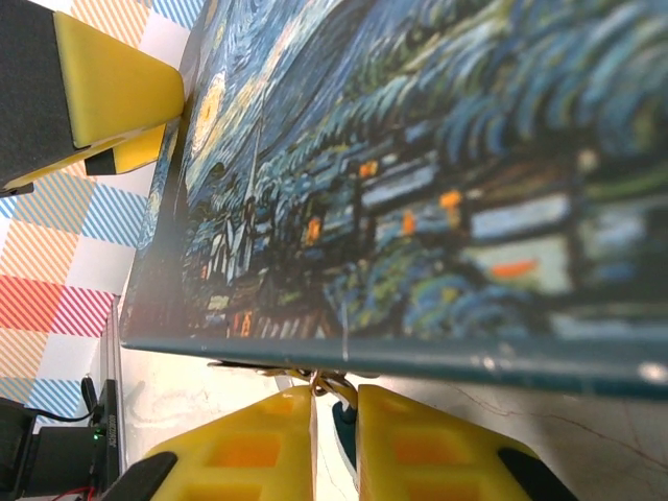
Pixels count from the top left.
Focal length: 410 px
> Depth to pixel 287,454, please. Round it.
0.06 m
> From the camera, how far is pixel 163,79? Round it.
0.13 m
> Can you tell me which is farther away, pixel 333,177 or pixel 278,31?
pixel 278,31
> Depth reading at pixel 114,445? Round it.
0.41 m
> Looking at this photo, what's the depth of pixel 172,39? Round it.
0.60 m
> I'm wondering how far pixel 172,39 is from pixel 646,475. Round it.
0.70 m
> From the camera, how far is pixel 646,475? Round it.
0.08 m
> Any idea how far pixel 114,445 is from pixel 278,31? Round it.
0.45 m
